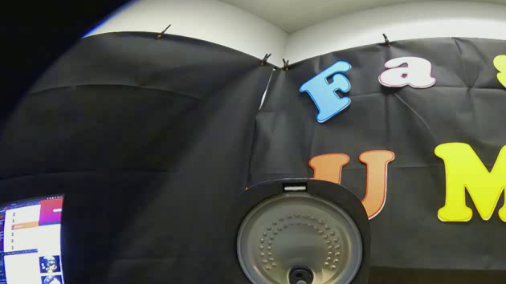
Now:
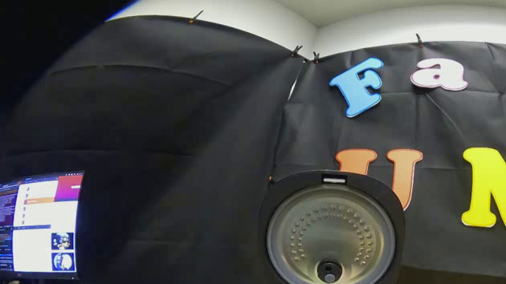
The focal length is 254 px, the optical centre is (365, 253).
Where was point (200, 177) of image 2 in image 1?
[177, 192]
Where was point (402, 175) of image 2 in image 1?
[376, 176]
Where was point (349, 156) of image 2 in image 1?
[322, 161]
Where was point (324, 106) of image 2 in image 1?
[295, 113]
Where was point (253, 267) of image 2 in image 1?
[237, 278]
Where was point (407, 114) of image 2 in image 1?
[377, 115]
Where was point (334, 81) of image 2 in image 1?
[304, 87]
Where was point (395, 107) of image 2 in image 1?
[365, 108]
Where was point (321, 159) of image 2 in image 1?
[295, 166]
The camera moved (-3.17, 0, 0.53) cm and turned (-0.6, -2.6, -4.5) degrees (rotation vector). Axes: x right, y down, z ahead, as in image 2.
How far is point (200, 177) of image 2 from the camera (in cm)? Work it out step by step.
Same point in image 1: (177, 192)
Lens distortion: too large to triangulate
Depth ≈ 75.1 cm
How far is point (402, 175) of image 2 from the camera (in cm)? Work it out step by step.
Same point in image 1: (376, 176)
Lens distortion: too large to triangulate
Depth ≈ 87.5 cm
